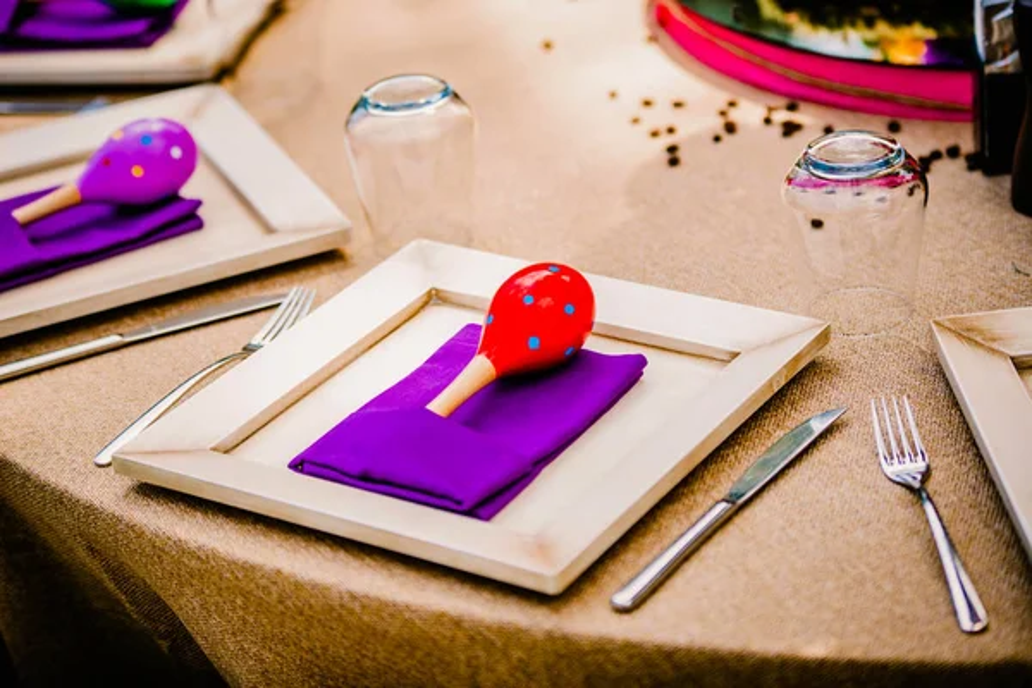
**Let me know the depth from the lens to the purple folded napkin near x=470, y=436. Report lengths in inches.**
39.8

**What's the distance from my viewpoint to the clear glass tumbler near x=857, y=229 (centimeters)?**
123.2

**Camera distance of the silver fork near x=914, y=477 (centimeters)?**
99.4

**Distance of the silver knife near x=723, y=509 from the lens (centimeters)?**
97.9

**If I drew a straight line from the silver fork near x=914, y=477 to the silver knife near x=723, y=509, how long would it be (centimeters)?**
10.8

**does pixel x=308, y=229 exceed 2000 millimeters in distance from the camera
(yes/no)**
No.

